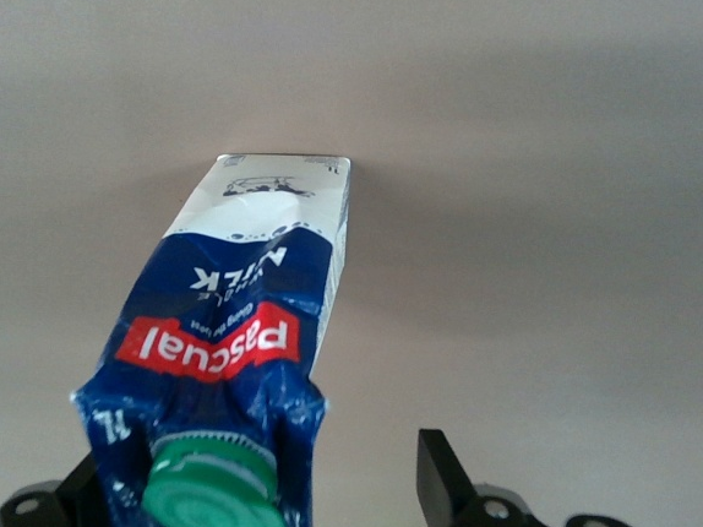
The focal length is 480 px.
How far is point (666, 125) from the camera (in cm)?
24.4
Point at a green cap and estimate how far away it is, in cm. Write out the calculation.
Location: (211, 485)
Edges: (149, 478), (272, 500)
Apparent span = sqrt((272 - 149)^2 + (500 - 478)^2) = 125 px
Real span: about 2.8 cm
Distance from the camera = focal length * real span / apparent span = 480 * 2.8 / 125 = 10.8 cm
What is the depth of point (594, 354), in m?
0.320
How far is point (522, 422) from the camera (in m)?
0.355
